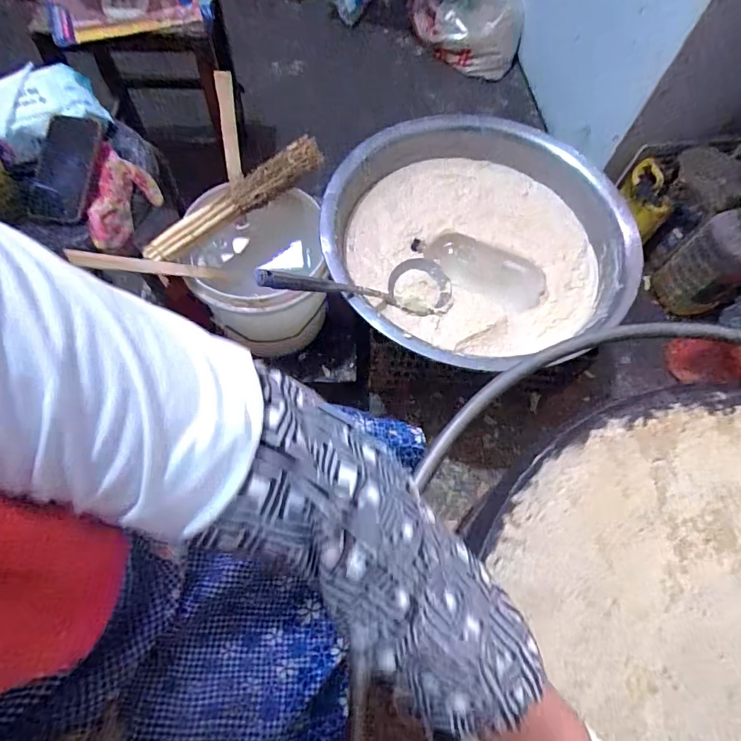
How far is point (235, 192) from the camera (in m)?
0.75
